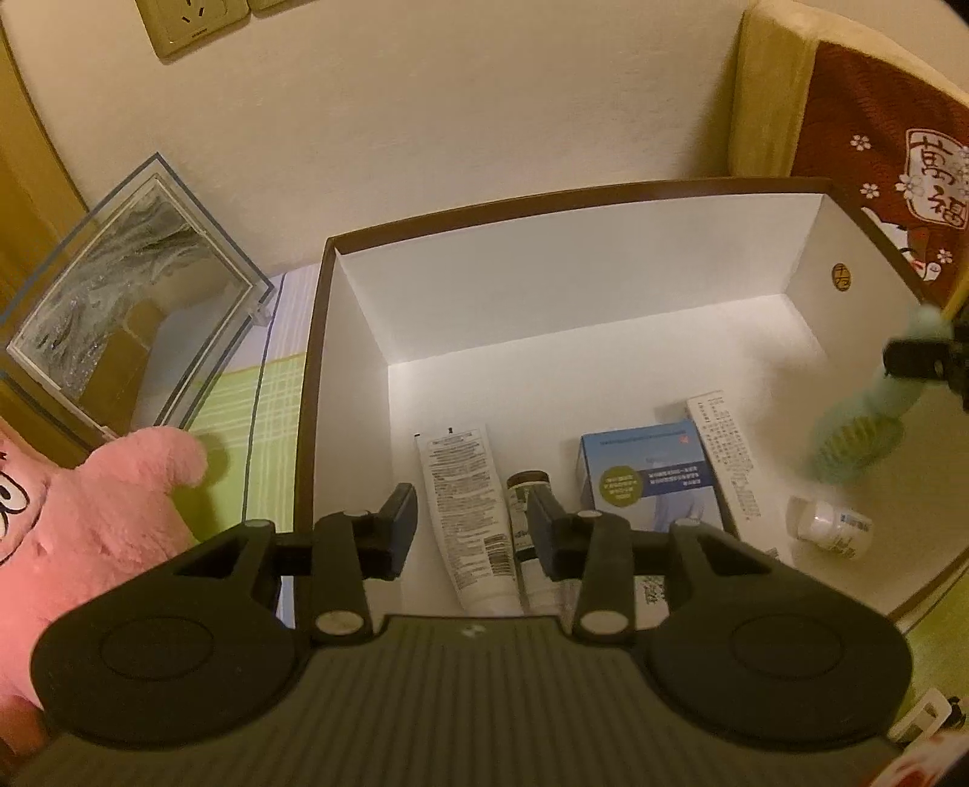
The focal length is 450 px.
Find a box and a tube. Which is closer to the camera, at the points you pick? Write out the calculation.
Box: at (544, 284), depth ≈ 27.8 cm
Tube: at (466, 514), depth ≈ 24.1 cm
Compare the depths: 24.1 < 27.8
Answer: tube
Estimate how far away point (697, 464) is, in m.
0.209
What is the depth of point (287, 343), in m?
0.356
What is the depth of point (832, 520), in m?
0.188
